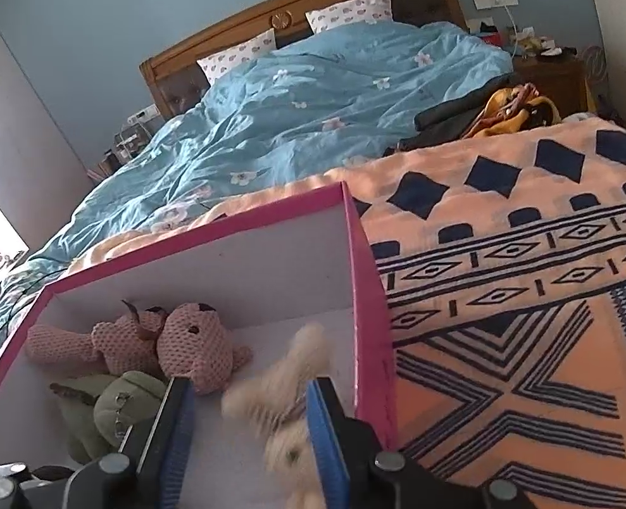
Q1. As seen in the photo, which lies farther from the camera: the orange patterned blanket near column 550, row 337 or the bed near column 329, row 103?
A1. The bed

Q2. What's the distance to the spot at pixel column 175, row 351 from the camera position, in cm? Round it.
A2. 25 centimeters

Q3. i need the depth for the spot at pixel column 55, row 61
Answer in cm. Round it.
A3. 197 centimeters

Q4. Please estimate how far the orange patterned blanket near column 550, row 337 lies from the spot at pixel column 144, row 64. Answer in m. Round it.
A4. 2.37 meters

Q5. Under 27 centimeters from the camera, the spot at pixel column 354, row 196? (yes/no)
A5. No

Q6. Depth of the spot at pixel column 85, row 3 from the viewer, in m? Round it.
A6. 1.73 meters

